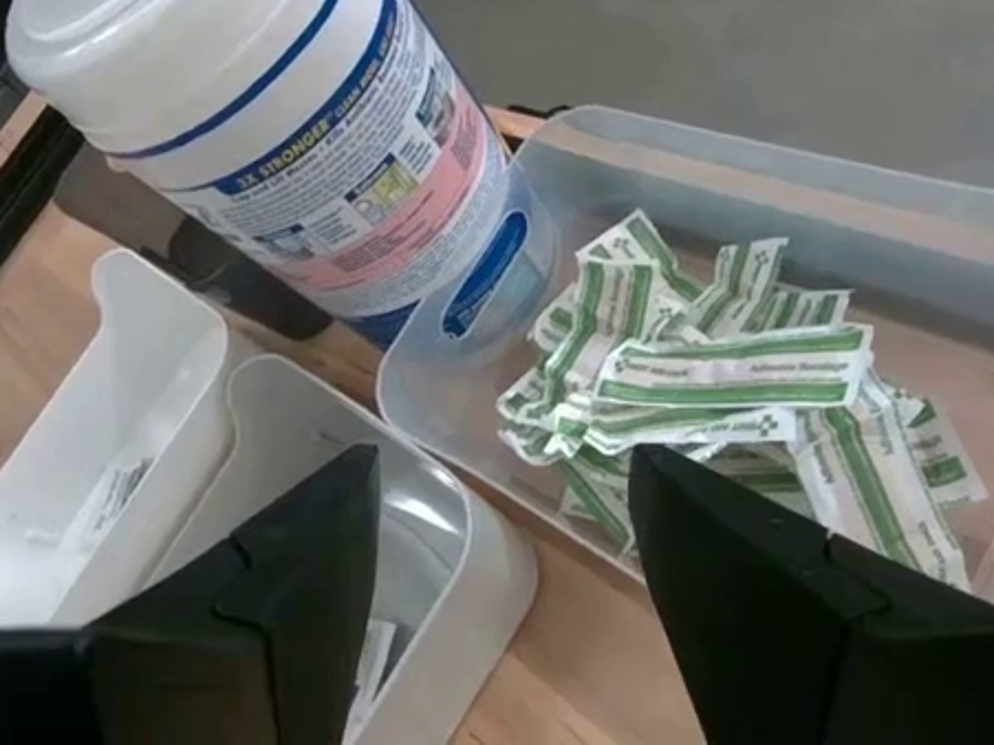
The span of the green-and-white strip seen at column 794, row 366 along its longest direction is 3.3 inches.
